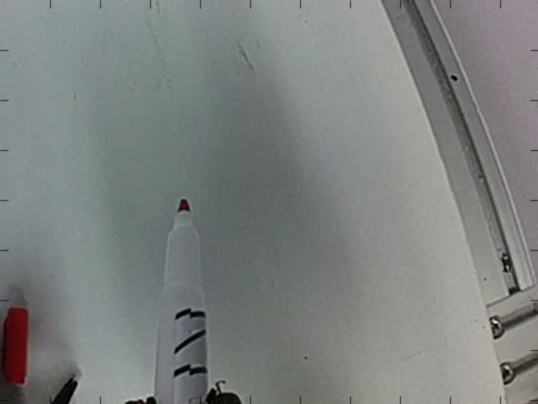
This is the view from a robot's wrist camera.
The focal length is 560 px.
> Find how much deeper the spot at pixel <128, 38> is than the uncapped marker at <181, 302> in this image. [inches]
7.6 inches
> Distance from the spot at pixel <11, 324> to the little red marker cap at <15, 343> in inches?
0.4 inches
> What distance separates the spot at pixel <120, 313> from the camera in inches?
11.3 inches
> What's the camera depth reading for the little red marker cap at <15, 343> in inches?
10.8 inches
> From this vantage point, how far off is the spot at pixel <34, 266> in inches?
11.3 inches
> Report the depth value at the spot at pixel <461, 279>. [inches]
11.9 inches
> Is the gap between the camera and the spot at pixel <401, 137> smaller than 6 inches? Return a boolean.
false
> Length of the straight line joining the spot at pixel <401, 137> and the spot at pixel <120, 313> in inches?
7.2 inches
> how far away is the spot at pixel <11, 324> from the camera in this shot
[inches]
10.9 inches
